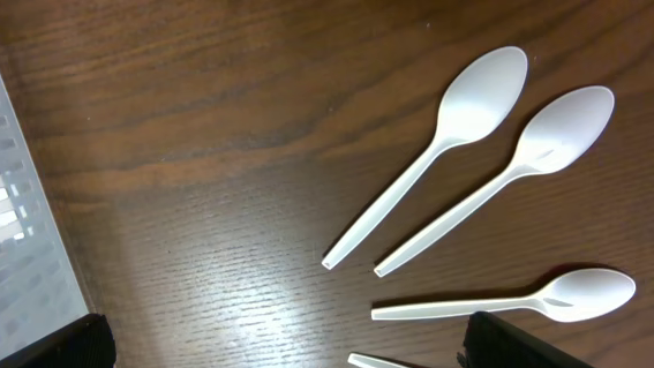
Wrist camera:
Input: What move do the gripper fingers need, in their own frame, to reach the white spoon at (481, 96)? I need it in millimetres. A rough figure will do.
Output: right 112, up 40 and forward 145
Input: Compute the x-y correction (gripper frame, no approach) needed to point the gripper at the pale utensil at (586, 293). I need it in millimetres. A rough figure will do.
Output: right 195 and down 78
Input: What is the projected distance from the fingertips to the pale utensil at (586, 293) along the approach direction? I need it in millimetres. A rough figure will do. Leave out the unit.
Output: 122
